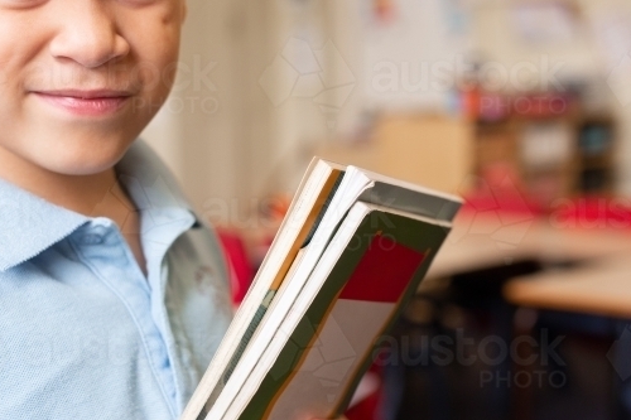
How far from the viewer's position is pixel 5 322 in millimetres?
649

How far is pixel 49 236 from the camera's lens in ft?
2.23

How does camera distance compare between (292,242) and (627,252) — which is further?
(627,252)

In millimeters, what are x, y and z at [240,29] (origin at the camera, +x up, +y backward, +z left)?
(1113, -6278, 462)

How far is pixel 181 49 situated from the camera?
2.41 feet

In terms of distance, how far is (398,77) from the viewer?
5956 mm

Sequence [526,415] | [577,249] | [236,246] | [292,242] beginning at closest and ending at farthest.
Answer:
[292,242]
[236,246]
[526,415]
[577,249]

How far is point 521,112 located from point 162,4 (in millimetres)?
4181

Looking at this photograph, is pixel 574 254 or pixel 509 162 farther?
pixel 509 162

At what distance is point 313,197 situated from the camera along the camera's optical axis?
2.04 feet

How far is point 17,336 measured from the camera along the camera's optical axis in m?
0.65

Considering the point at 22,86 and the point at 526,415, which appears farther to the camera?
the point at 526,415

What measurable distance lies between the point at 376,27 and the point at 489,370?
2.76 metres

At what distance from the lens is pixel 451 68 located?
5.71 metres

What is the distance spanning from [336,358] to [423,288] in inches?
106

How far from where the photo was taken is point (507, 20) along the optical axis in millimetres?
5393

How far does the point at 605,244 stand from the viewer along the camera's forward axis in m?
3.30

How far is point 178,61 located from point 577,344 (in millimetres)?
3390

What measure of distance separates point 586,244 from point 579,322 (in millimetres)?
337

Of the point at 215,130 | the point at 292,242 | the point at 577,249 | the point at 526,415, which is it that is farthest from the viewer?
the point at 215,130

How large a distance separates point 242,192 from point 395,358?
2885mm

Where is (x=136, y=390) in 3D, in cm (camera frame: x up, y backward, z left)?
(-12, -71, 12)

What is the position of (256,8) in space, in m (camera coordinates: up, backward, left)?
(1.26, -6.37, 0.37)
